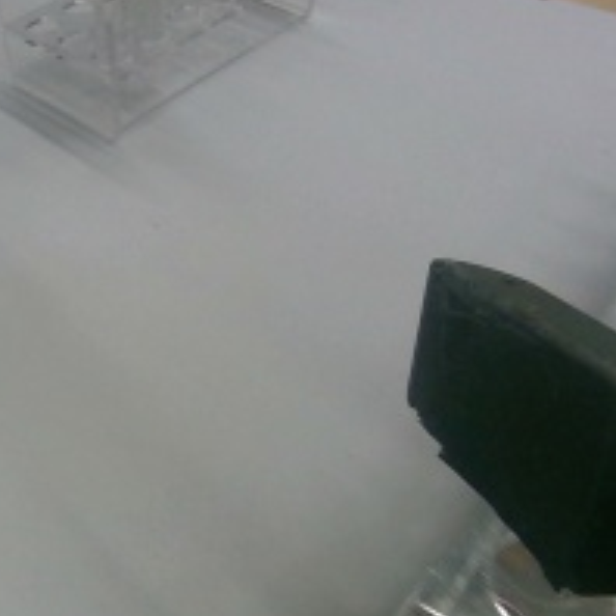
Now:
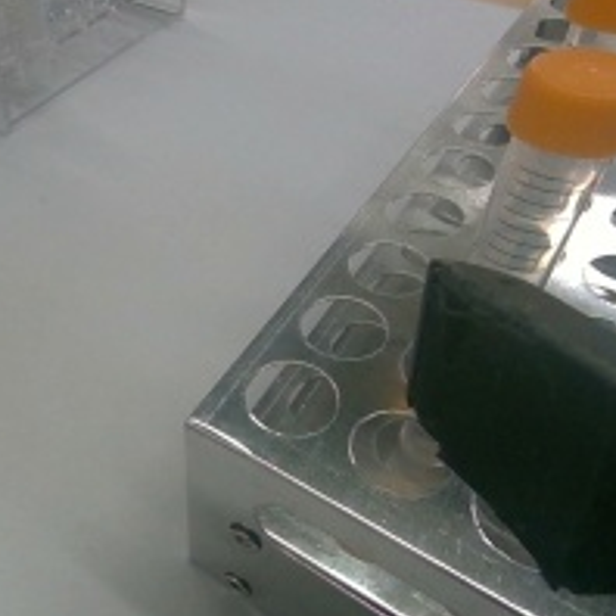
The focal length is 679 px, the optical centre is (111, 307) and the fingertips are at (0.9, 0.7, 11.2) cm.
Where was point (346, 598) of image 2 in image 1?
out of view
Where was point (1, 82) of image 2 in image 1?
[113, 84]
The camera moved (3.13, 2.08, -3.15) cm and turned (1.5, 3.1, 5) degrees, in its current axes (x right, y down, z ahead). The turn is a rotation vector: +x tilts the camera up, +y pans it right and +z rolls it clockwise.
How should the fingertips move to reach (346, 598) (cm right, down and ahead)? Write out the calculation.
Match in image 1: out of view, so can't triangulate
Depth by eye ~ 14.4 cm
Right of the camera = (x - centre x) * depth / focal length = (346 - 111) * 14.4 / 679 = 5.0 cm
Down from the camera = (y - centre y) * depth / focal length = (598 - 307) * 14.4 / 679 = 6.2 cm
From the fingertips = (right, down, depth) - fingertips = (5.0, 6.2, 14.4) - (0.9, 0.7, 11.2) = (4.1, 5.5, 3.2) cm
Between the fingers? no
